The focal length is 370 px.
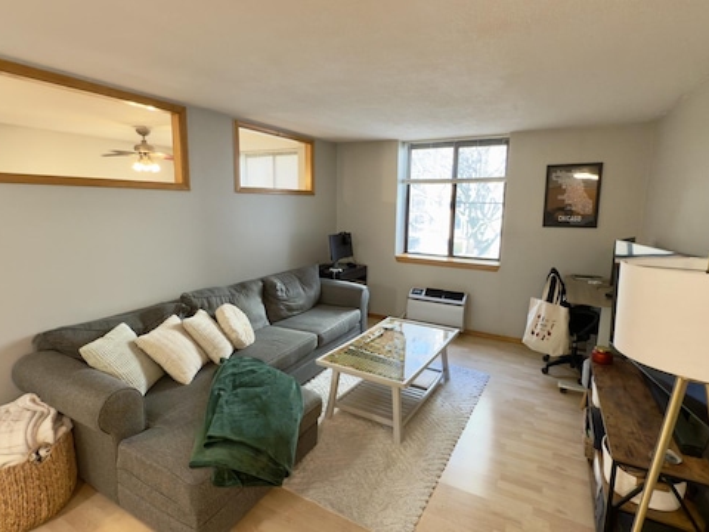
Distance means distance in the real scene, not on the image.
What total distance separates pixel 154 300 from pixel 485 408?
2733mm

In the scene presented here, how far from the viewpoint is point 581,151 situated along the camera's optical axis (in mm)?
3739

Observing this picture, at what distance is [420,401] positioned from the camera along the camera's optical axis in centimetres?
288

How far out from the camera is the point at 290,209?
14.4 ft

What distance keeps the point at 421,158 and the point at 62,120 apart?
13.2ft

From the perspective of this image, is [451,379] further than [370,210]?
No

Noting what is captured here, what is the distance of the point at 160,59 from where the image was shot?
206 centimetres

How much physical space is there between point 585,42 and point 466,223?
2941mm

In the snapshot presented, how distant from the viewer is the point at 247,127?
12.0 ft

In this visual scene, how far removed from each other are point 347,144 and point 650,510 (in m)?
4.51

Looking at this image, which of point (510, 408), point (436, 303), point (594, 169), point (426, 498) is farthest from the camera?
point (436, 303)

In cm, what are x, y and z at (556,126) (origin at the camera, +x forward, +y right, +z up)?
(365, 198, 137)

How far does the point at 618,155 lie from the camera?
359 centimetres

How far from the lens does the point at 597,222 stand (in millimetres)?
3762

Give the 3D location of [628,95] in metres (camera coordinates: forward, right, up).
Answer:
(2.58, 1.91, 1.19)

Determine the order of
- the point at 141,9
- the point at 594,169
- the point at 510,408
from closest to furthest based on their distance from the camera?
the point at 141,9, the point at 510,408, the point at 594,169

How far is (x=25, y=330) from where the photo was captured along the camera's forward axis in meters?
2.26

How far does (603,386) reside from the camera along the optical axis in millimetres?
2068

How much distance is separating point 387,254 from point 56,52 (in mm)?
3703

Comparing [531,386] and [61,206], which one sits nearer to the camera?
[61,206]

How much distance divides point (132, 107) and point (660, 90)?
13.2 ft

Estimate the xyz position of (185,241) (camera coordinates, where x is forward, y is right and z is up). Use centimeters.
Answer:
(320, -144, 21)

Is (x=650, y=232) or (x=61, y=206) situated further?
(x=650, y=232)
